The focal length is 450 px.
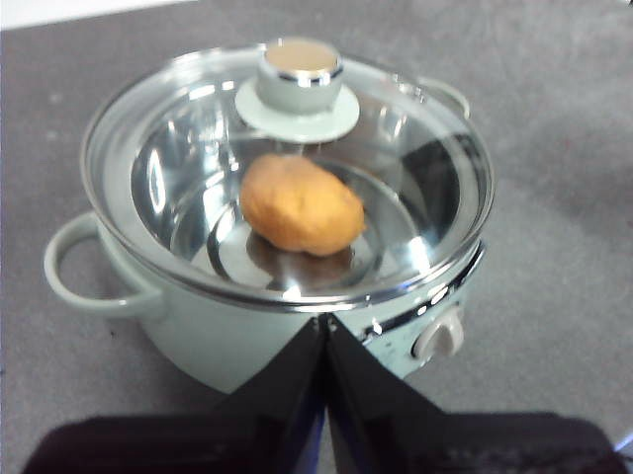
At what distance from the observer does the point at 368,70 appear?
0.34 meters

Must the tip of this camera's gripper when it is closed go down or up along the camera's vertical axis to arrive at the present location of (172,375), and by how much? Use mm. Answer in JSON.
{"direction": "down", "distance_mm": 73}

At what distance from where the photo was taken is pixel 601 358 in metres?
0.35

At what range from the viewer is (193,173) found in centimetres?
33.5

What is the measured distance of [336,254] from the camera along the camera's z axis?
0.36 meters

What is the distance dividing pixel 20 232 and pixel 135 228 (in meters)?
0.23

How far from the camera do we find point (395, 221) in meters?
0.36

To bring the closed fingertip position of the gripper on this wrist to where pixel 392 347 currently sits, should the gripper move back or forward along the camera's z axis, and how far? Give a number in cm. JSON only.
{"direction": "forward", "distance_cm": 9.8}

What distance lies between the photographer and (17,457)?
28.3 cm

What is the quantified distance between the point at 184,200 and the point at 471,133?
207mm

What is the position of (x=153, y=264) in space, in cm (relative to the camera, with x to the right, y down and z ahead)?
(-8.2, 1.3, 21.6)

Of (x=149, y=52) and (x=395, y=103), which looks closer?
(x=395, y=103)

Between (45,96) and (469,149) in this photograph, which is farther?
(45,96)

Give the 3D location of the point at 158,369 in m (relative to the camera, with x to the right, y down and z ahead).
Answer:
(-0.119, 0.096, 0.327)

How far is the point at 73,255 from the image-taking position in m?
0.39

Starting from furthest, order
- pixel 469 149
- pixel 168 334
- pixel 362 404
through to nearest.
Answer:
pixel 469 149
pixel 168 334
pixel 362 404

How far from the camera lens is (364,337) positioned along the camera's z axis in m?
0.21

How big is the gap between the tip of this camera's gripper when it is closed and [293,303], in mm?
73

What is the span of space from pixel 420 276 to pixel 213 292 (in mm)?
97

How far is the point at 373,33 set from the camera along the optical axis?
0.68 metres

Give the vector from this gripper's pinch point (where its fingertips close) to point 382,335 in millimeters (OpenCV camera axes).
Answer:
(28, 20, 81)

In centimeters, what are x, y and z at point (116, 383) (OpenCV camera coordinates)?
(-14.6, 10.3, 31.8)

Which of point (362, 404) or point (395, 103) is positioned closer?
point (362, 404)

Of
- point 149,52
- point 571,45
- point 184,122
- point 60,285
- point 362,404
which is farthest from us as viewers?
point 571,45

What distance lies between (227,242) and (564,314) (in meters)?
0.28

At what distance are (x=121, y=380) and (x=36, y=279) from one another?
124 millimetres

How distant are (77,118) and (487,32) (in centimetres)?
59.7
